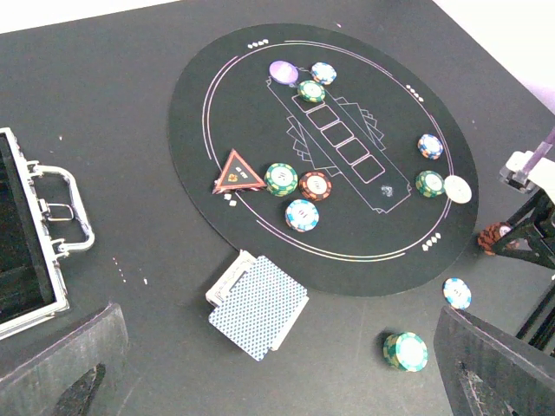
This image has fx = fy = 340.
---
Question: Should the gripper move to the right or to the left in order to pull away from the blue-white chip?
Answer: left

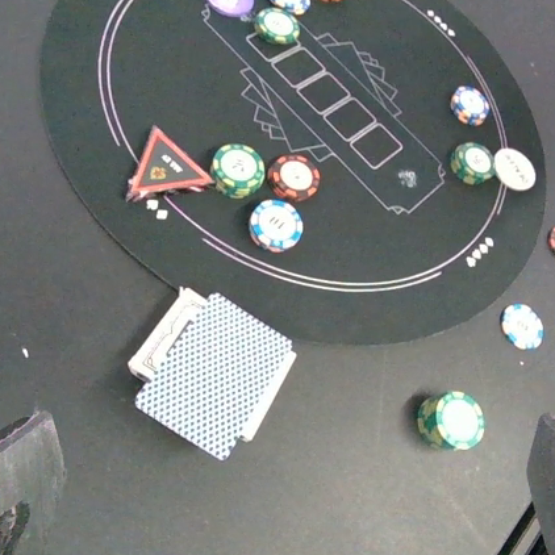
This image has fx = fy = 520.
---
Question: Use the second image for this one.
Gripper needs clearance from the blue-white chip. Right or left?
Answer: left

